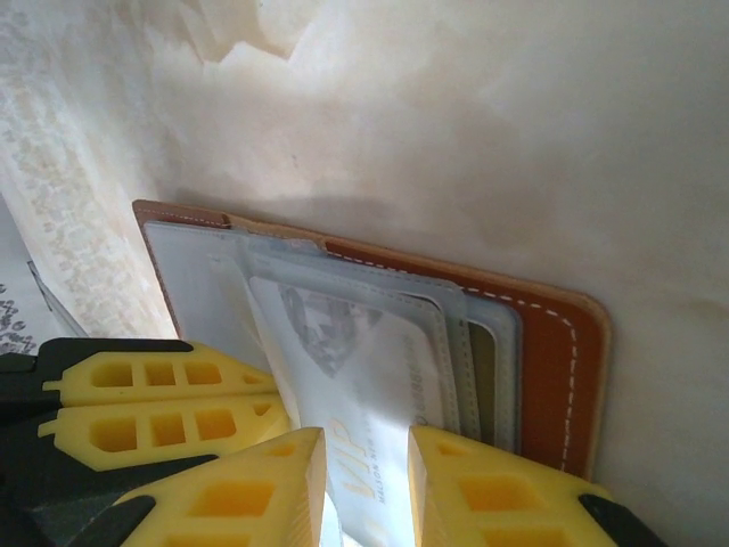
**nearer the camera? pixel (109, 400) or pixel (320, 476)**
Pixel (320, 476).

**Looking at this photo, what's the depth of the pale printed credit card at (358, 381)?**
About 0.100 meters.

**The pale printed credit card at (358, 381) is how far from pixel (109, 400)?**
About 0.065 meters.

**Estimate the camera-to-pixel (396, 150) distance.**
About 0.079 meters.

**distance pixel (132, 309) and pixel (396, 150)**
About 0.244 meters.

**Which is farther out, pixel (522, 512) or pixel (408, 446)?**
Pixel (408, 446).

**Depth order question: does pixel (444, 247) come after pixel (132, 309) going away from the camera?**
No.

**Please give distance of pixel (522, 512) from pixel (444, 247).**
About 0.043 meters.

